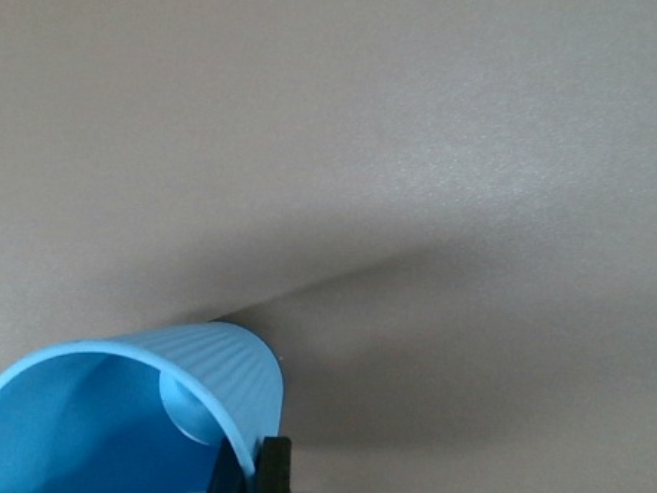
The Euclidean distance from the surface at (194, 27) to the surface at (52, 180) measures 0.095m.
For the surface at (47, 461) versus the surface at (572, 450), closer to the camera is the surface at (47, 461).
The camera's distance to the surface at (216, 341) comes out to 0.195m.
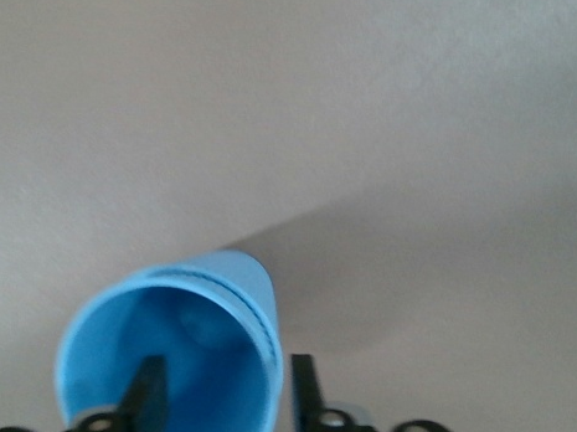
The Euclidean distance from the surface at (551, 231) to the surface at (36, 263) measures 0.315m.
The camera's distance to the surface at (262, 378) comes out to 0.222m.
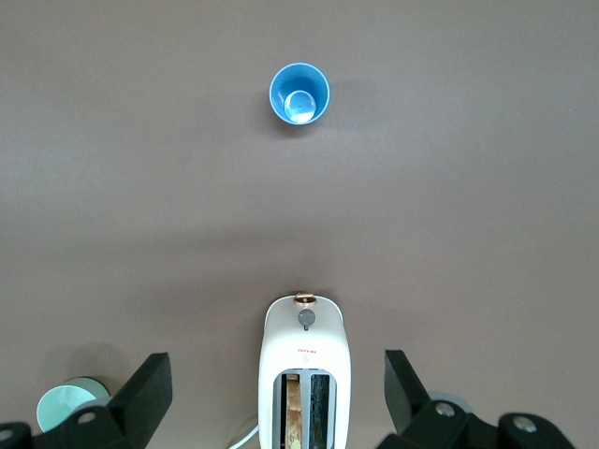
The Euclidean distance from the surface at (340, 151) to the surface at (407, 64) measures 0.178m.
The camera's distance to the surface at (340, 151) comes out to 0.613m.
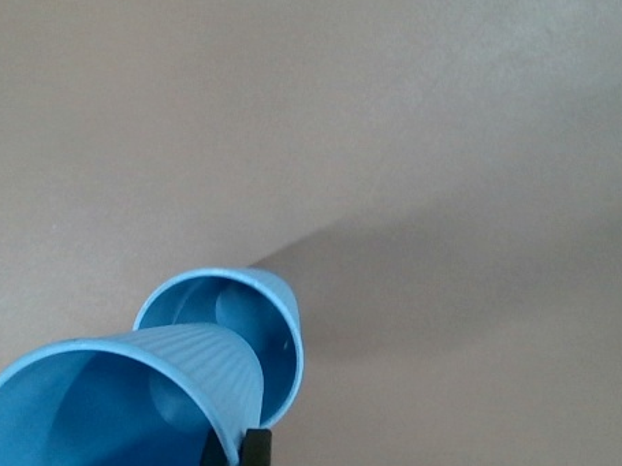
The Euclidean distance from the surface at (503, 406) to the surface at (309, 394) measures 0.124m.
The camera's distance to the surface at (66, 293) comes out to 0.353m.
